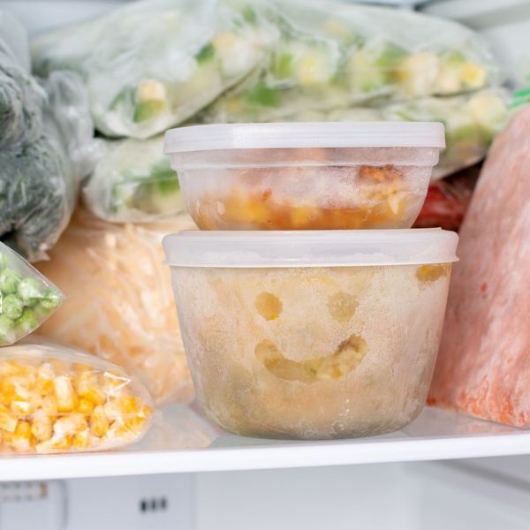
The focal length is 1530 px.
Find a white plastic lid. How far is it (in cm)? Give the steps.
Pixel: (308, 246)
Opposite edges: (165, 249), (454, 246)
Size in the image = √((454 − 165)² + (249 − 246)²) = 289 px
Physical size ≈ 12.5 cm
Depth = focal length × physical size ÷ size in the image = 1530 × 12.5 ÷ 289 = 66.2 cm
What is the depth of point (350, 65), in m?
0.79
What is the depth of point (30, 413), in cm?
65.3
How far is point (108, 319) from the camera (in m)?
0.77
